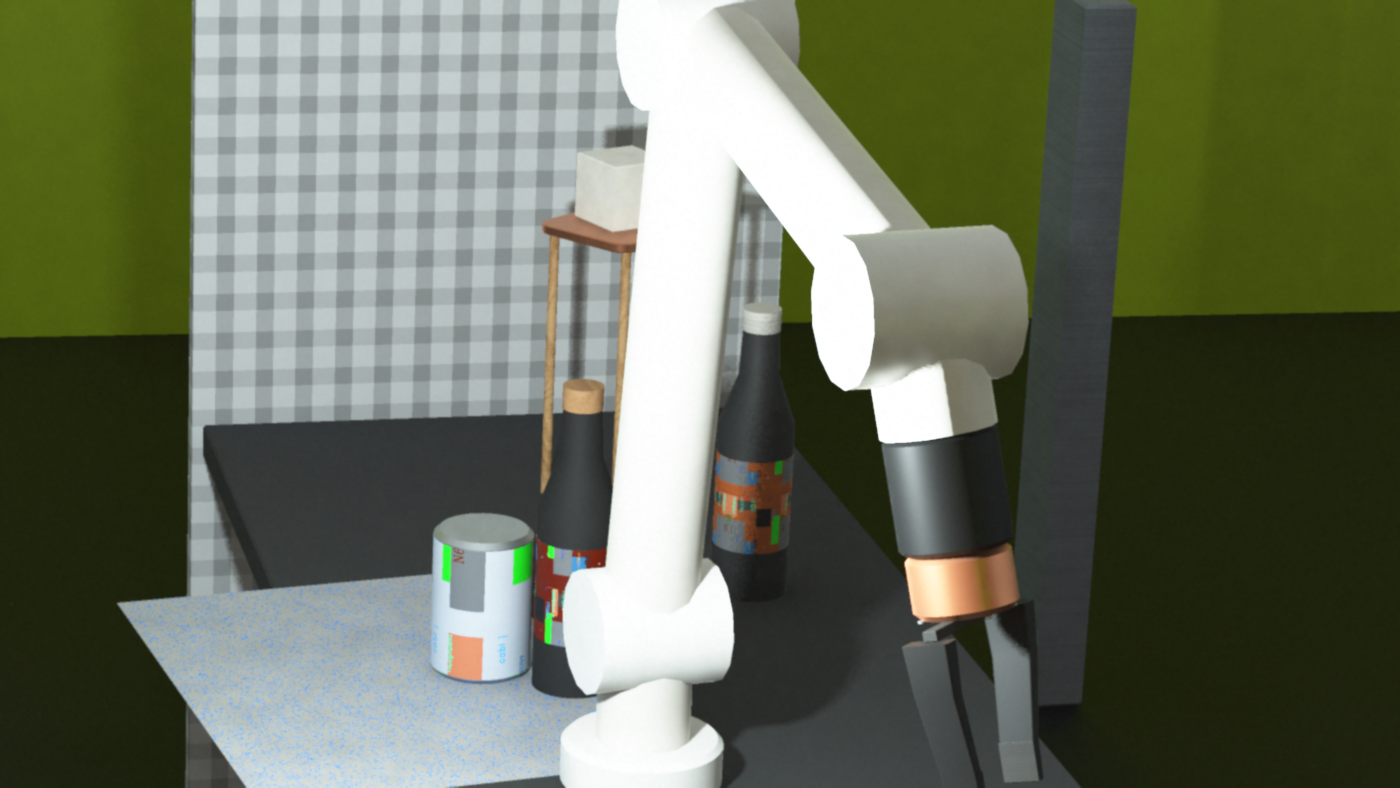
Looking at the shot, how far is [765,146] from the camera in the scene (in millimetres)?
2427

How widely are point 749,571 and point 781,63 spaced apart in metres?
0.760

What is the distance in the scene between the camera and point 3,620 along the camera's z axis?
475.6 cm

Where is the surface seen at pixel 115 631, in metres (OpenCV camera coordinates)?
(-0.678, 0.275, 4.739)

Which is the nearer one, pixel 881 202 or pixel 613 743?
pixel 881 202

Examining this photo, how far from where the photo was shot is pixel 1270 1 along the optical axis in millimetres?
6063

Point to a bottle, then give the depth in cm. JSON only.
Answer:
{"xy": [754, 467], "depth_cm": 316.1}

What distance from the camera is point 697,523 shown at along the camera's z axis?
9.029ft

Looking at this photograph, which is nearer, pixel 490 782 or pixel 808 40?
pixel 490 782

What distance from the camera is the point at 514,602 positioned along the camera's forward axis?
2.991 metres

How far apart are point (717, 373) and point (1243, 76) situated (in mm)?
3502

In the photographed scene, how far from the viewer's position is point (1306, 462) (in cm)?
553.8

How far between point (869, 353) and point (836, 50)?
3751 mm

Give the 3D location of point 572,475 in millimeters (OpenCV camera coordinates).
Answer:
(-92, 59, 2946)

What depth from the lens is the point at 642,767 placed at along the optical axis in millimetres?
2783

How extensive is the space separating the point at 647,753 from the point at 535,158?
87.8cm

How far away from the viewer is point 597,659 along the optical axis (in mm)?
2770

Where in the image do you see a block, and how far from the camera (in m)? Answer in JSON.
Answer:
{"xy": [610, 187], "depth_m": 3.317}
